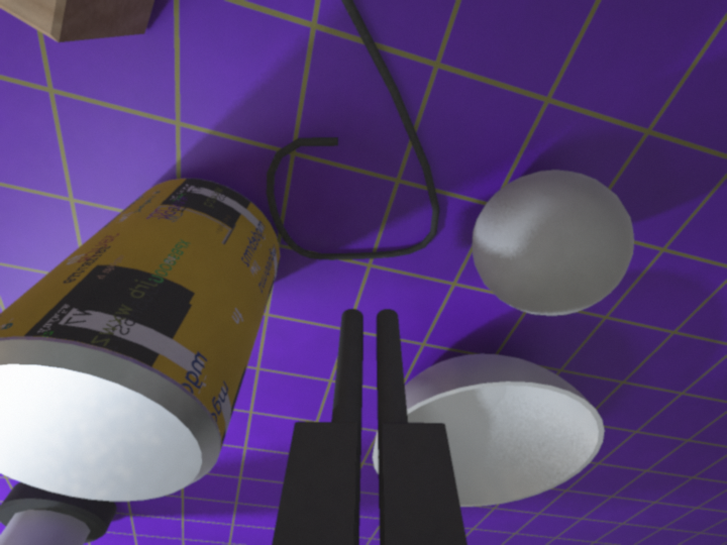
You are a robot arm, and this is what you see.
What's the distance from my viewpoint to the ball at 552,242 (cm)? Number only.
13.2
Where along the depth axis is the can at 136,346, counting from the camera (cm)? Number only.
9.4
Judge whether the bowl at 505,425 lies more than 38 cm away from the camera. Reply YES or NO.
NO
Does the point at 46,165 fall at a range of less than 30 cm from the camera? Reply YES or NO.
YES
what is distance of the point at 579,362 to the camera
Use cm. Number only.
24.9
The point at 1,172 and the point at 253,402: which is further from the camera?
point at 253,402
Is it the case that the point at 307,405 is closer to the camera than the point at 522,21? Reply YES or NO.
NO
